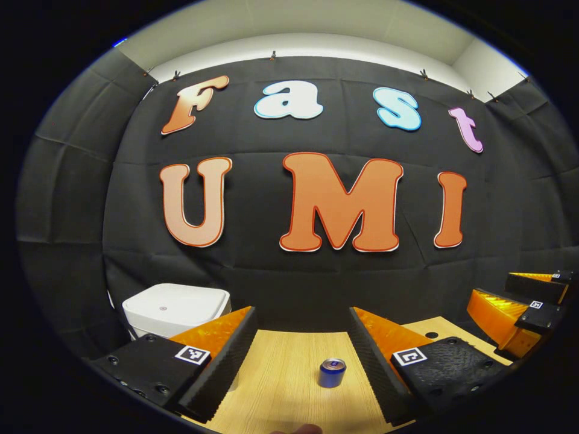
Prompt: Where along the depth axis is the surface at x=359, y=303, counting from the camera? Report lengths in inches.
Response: approximately 23.9 in

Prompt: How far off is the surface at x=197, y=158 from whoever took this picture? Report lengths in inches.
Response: approximately 25.8 in

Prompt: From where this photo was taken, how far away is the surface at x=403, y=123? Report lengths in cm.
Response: approximately 56.2 cm

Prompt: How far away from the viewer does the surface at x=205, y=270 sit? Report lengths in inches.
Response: approximately 25.9 in

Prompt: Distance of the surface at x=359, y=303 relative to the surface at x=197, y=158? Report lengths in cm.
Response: approximately 87.0 cm

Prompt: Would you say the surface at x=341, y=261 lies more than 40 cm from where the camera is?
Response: yes

